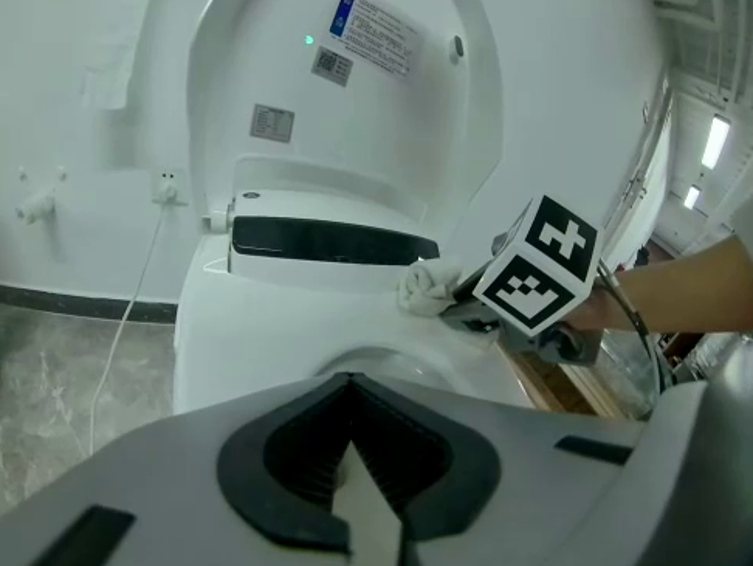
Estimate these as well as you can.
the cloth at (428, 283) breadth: 7.5 cm
